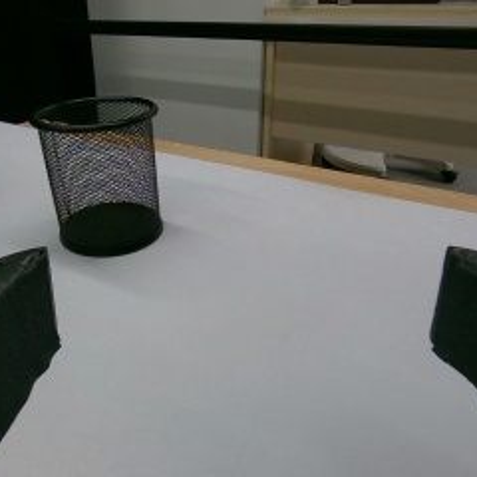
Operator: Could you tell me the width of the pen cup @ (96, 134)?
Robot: 75 millimetres
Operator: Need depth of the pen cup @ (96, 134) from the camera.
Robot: 280 millimetres
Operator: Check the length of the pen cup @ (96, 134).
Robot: 125 millimetres
